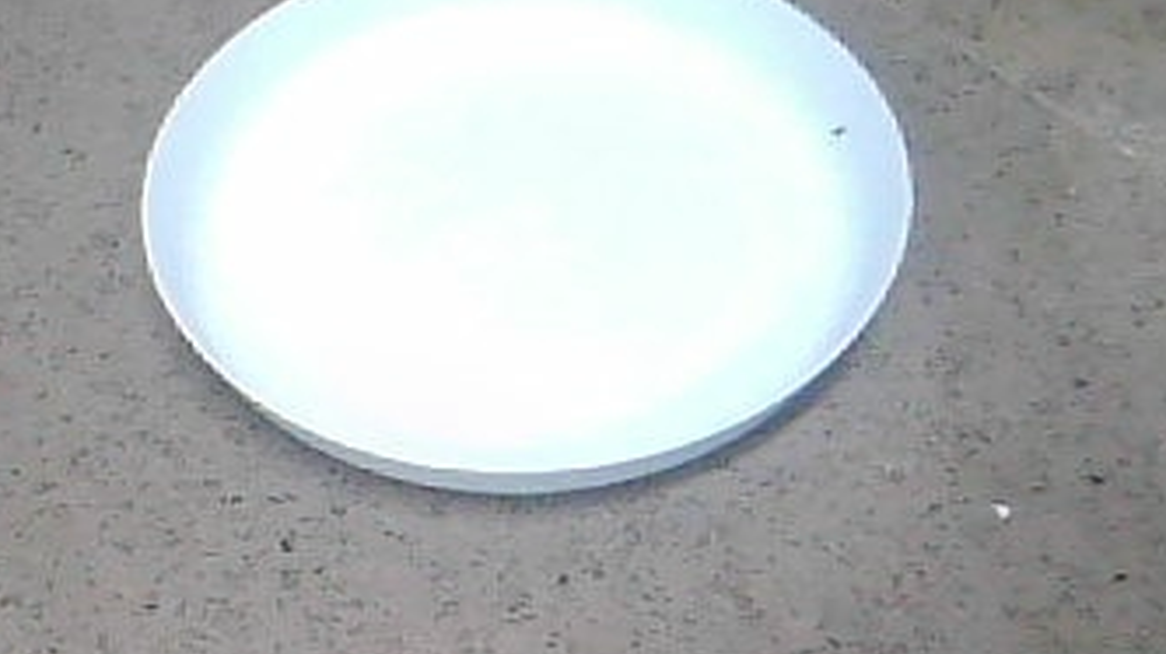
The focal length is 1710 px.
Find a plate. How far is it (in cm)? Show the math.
Position in the image: (523, 215)
Edges: (145, 215), (908, 215)
Size in pixels = 908 − 145 = 763 px
Real size ≈ 18.2 cm
Depth = focal length × real size / size in pixels = 1710 × 18.2 / 763 = 40.8 cm
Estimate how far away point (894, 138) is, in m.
0.416
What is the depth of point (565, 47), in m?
0.462
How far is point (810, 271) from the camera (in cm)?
40.7
